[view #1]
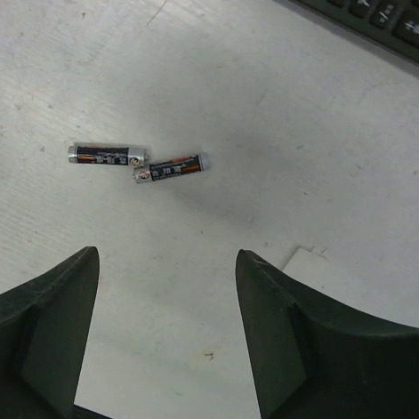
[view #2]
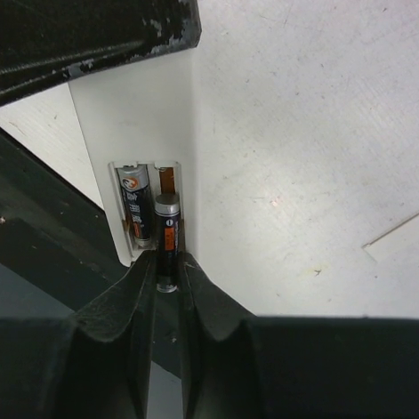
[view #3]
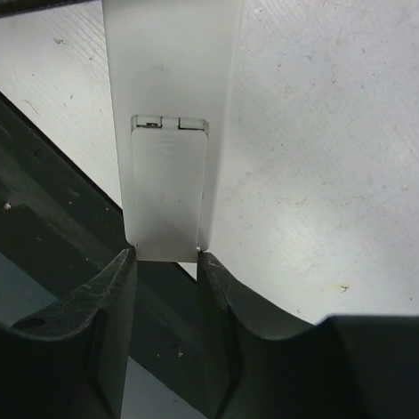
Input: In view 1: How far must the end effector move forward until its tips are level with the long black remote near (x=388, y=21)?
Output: 8 cm.
